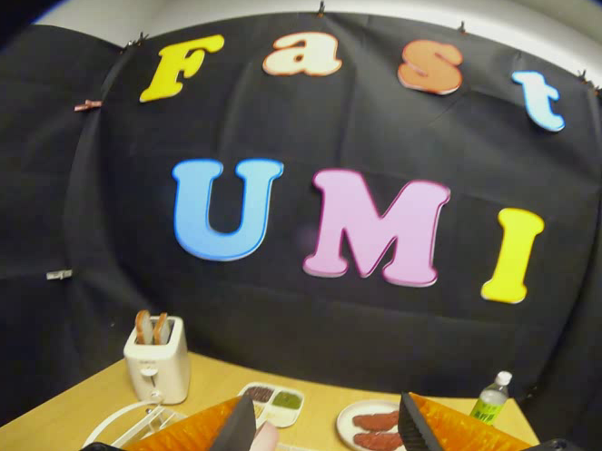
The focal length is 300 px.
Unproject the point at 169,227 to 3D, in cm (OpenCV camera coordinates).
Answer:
(-40.3, -0.8, 85.3)

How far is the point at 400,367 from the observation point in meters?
0.719

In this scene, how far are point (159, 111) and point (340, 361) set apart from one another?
1.103 metres

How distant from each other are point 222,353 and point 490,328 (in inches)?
32.36

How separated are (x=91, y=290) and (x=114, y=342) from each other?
0.773 feet

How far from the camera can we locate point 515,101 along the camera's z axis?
0.696 metres

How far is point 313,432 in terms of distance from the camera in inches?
18.71

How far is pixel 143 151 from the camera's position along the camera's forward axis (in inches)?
34.89

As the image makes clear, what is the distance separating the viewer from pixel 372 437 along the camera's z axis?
437 mm

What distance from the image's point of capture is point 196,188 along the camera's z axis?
2.761 feet

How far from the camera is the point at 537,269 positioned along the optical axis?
0.668 metres

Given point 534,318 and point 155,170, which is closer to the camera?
point 534,318

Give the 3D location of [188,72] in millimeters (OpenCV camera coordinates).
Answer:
(-408, -645, 870)

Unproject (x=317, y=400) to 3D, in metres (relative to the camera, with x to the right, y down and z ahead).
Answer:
(0.030, 0.481, 0.601)

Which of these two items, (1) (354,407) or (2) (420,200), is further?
(2) (420,200)

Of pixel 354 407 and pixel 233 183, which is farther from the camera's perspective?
pixel 233 183

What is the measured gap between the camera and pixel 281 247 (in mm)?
793

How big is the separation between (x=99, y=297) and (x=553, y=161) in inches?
62.88

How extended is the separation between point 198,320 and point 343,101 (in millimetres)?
853

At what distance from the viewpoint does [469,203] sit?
0.716 metres

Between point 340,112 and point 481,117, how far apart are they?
1.376 feet
